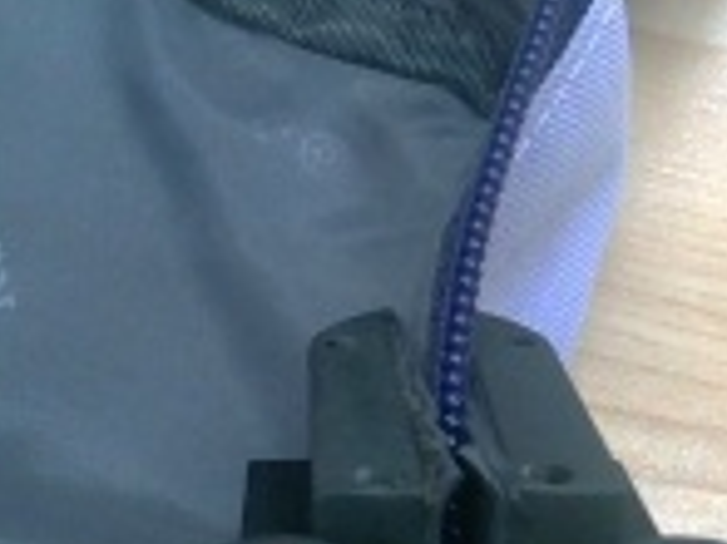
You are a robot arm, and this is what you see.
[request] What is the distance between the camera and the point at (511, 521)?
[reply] 7.6 centimetres
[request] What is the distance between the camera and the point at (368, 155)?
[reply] 13.3 centimetres
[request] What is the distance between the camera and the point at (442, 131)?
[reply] 13.7 centimetres
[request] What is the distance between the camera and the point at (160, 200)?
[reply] 12.7 centimetres
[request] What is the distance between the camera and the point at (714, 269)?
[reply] 14.1 centimetres
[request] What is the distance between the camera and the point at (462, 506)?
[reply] 8.4 centimetres
